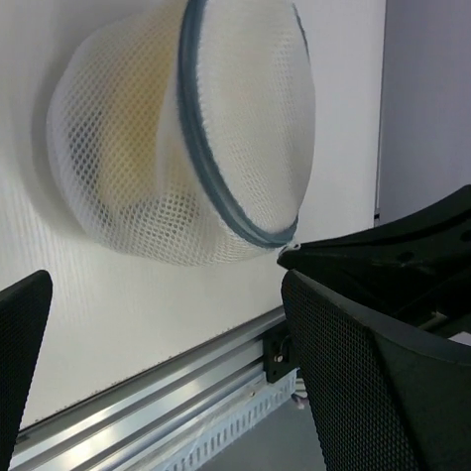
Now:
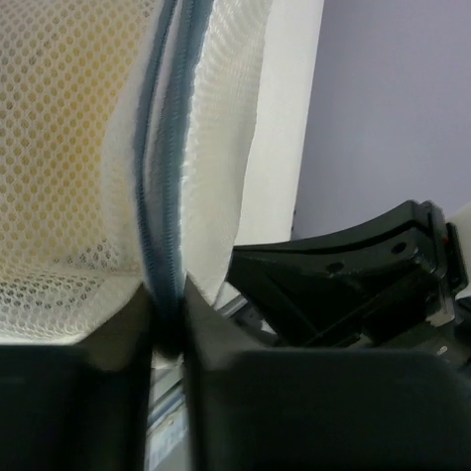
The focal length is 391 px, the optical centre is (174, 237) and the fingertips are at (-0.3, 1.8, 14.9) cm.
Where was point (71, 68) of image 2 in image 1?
[148, 74]
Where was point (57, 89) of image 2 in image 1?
[140, 88]
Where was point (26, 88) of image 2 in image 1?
[122, 90]
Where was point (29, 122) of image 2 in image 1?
[124, 110]
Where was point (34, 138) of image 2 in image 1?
[127, 119]
